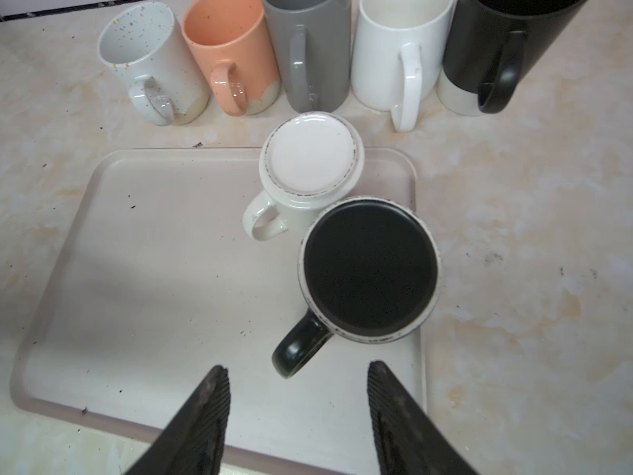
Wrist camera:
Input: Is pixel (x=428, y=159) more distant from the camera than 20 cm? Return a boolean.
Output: True
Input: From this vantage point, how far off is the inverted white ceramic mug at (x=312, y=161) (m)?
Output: 0.197 m.
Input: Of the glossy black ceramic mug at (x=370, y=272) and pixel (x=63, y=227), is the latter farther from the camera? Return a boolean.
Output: True
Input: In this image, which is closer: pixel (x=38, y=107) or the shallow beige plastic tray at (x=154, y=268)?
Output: The shallow beige plastic tray at (x=154, y=268).
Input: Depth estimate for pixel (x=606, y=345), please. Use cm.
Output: 21.8 cm.
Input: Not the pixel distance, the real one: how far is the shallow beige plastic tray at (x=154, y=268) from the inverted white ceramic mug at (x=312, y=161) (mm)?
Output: 204 mm.
